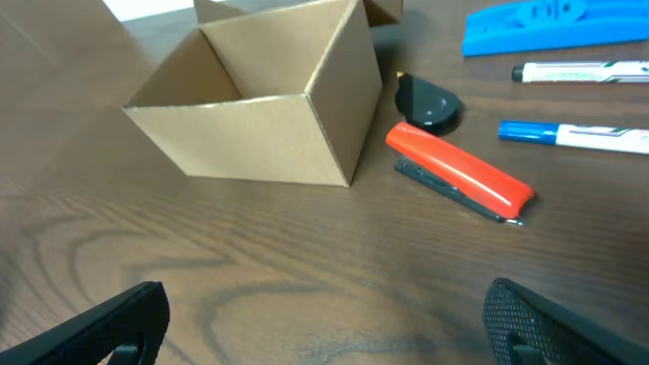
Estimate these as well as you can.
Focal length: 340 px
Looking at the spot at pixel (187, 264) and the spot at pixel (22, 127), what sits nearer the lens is the spot at pixel (187, 264).
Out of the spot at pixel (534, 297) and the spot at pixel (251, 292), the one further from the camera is the spot at pixel (251, 292).
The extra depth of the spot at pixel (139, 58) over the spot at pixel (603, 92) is 39.8 cm.
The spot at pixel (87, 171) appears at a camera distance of 44.7 cm.
